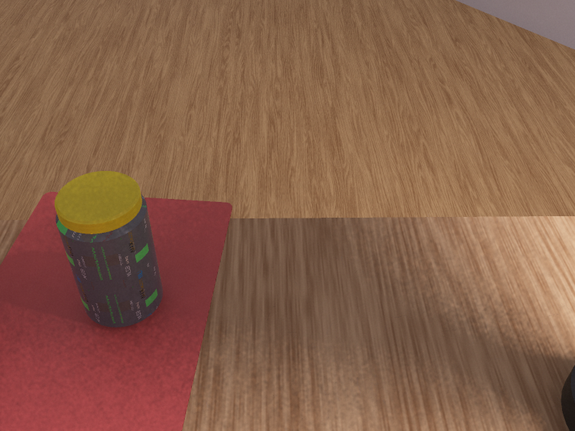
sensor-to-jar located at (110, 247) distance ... 52 centimeters.
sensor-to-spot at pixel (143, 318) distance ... 60 centimeters.
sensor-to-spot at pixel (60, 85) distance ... 253 centimeters.
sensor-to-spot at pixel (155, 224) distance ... 71 centimeters.
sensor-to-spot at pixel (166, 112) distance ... 238 centimeters.
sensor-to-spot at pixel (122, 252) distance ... 53 centimeters.
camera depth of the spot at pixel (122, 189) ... 53 centimeters.
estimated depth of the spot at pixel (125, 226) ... 52 centimeters.
